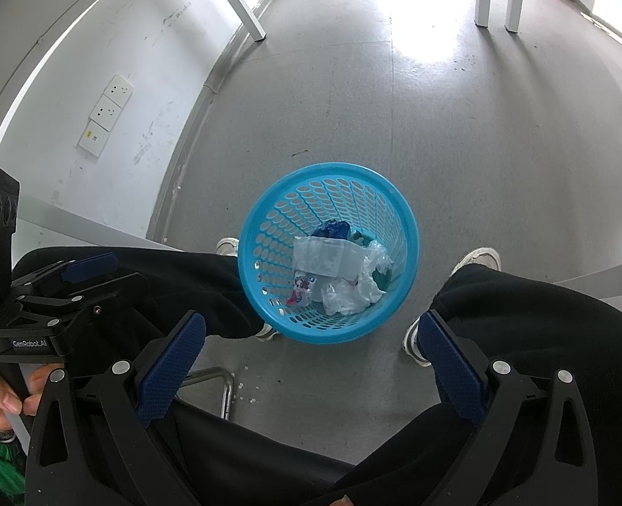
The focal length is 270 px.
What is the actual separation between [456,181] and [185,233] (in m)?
0.78

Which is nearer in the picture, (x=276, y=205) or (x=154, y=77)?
(x=276, y=205)

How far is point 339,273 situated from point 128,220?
0.64 metres

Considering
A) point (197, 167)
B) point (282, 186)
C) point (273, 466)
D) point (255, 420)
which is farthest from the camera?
point (197, 167)

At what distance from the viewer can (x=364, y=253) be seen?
1.599 feet

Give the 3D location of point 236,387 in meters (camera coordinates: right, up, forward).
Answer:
(-0.189, -0.348, 0.601)

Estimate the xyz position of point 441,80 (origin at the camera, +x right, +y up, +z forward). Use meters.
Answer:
(0.400, 0.518, 0.608)

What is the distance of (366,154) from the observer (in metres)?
0.63

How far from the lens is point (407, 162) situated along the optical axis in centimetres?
59.5

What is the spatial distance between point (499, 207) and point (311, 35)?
959 millimetres

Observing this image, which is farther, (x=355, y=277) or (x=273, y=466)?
(x=355, y=277)

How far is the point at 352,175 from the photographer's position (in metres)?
0.38

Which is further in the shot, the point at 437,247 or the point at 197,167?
the point at 197,167

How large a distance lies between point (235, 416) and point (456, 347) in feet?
2.26

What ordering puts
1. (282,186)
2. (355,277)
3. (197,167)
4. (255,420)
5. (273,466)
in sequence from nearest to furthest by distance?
(273,466) → (282,186) → (355,277) → (255,420) → (197,167)

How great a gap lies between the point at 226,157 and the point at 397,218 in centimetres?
62.7

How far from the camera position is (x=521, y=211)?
480 mm

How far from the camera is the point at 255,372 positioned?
1.954 ft

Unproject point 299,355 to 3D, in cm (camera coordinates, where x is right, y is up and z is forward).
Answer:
(-2.5, -23.3, 57.4)

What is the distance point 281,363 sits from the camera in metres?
0.58

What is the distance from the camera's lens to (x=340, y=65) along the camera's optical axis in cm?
73.2

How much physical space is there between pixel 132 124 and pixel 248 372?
77.8cm

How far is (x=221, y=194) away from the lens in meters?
0.75
